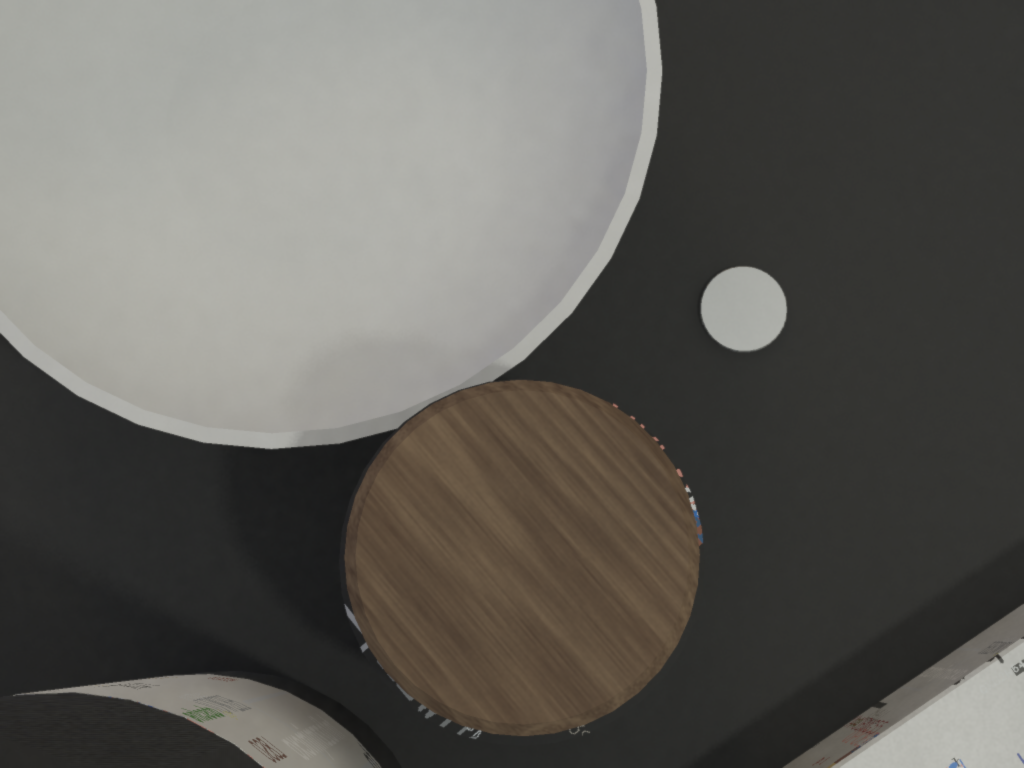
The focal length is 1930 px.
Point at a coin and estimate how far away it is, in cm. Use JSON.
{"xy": [743, 309], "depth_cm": 42.2}
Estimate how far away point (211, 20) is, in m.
0.428
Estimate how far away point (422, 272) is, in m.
0.418
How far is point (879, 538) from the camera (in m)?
0.417
